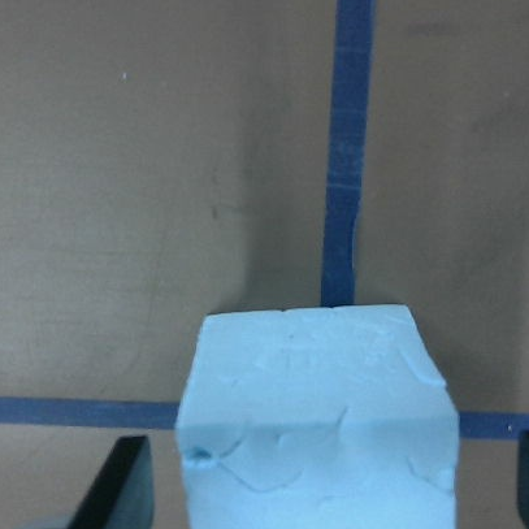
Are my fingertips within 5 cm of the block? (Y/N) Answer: Y
